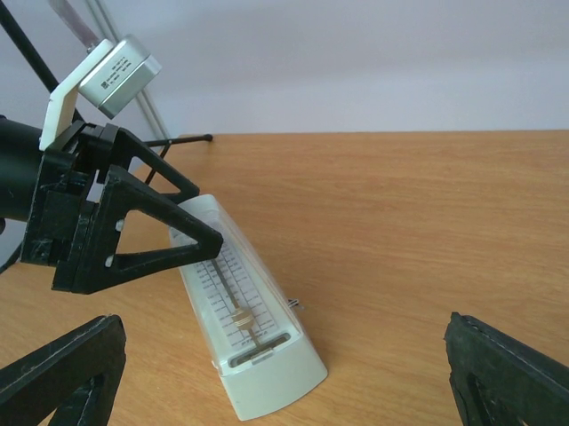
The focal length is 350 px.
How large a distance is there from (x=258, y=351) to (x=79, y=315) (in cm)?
33.3

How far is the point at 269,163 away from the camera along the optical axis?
69.3 cm

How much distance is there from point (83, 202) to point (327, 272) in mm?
313

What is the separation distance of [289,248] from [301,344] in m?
0.192

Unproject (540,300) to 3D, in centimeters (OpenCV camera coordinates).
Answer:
(24.9, 8.7, 33.3)

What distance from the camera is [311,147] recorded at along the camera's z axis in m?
0.698

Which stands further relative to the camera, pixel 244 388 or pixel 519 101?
pixel 519 101

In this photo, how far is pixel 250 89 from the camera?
29.85 inches

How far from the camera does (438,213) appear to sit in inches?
18.21

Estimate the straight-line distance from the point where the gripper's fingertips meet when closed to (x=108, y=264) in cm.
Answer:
12.5

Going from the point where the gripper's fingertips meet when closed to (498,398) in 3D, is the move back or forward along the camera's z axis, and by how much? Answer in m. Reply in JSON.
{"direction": "back", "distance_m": 0.023}

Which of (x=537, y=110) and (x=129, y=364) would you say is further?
(x=537, y=110)

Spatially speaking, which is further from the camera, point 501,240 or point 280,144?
point 280,144

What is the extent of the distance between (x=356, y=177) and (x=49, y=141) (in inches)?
18.16

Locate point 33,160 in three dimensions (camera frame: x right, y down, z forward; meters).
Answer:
(-0.135, -0.027, 0.187)

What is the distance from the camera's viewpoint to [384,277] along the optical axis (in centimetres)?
40.5

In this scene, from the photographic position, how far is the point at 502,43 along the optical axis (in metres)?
0.503

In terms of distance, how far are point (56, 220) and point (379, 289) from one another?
0.324 meters

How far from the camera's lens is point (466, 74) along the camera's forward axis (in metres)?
0.549

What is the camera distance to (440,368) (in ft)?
1.017

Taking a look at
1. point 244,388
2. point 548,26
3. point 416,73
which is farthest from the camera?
point 416,73

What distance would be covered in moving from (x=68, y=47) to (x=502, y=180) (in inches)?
34.56

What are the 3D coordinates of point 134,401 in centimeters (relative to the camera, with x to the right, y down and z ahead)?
(-15.5, 20.1, 36.4)

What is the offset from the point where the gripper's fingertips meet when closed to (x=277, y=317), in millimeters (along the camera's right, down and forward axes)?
(-4, 55, 195)

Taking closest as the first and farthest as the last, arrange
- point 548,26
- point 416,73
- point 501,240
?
point 501,240
point 548,26
point 416,73

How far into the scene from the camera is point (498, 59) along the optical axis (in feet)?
1.698

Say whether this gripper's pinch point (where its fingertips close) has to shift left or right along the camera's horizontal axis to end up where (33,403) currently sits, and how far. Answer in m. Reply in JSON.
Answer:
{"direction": "left", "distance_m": 0.045}
